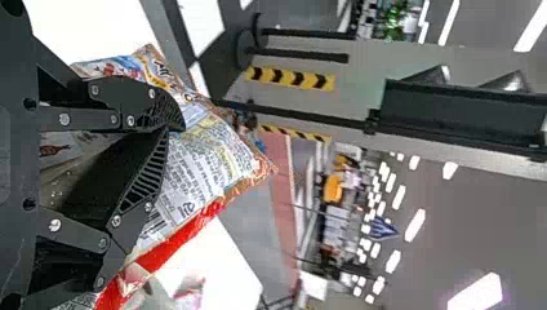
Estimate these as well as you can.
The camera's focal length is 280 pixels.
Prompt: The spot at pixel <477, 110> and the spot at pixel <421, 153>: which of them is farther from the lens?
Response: The spot at pixel <421, 153>

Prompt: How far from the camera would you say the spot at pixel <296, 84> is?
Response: 235 cm

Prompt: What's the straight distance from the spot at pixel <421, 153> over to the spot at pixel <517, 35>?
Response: 262 cm

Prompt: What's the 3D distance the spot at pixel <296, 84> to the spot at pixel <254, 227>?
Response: 205 cm

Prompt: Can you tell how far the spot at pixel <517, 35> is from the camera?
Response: 355 cm

